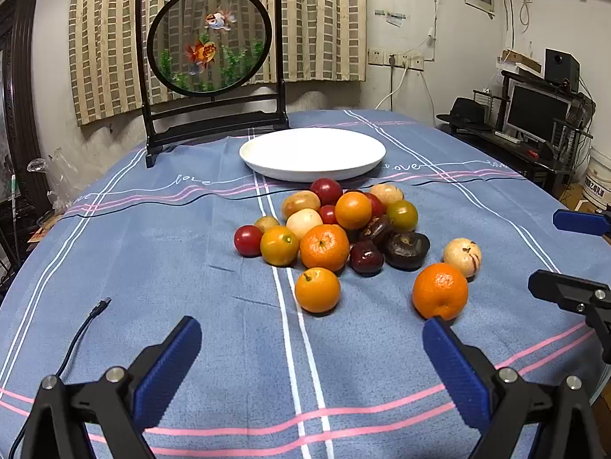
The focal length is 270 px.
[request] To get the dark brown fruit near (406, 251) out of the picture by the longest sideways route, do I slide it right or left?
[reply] left
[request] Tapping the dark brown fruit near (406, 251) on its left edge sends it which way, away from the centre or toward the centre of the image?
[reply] away from the centre
